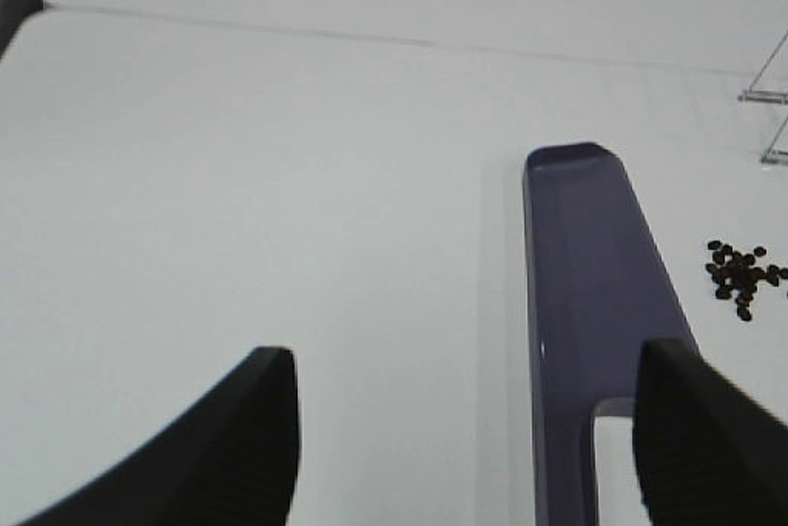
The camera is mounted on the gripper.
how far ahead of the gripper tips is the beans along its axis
0.367 m.
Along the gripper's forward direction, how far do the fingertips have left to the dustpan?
0.315 m.
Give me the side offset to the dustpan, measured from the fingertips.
Right by 0.079 m.
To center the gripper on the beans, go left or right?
Right.
